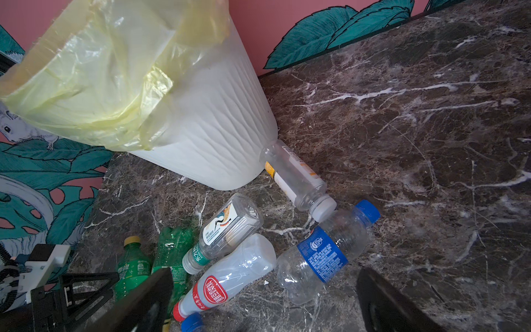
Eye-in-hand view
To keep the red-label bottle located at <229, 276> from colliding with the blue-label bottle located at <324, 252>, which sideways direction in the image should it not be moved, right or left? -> right
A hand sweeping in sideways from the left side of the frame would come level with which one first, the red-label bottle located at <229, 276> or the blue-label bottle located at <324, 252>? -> the red-label bottle
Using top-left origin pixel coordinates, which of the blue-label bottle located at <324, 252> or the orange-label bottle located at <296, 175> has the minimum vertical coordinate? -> the orange-label bottle
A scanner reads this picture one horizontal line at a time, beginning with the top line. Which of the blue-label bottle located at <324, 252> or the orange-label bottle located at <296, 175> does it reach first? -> the orange-label bottle
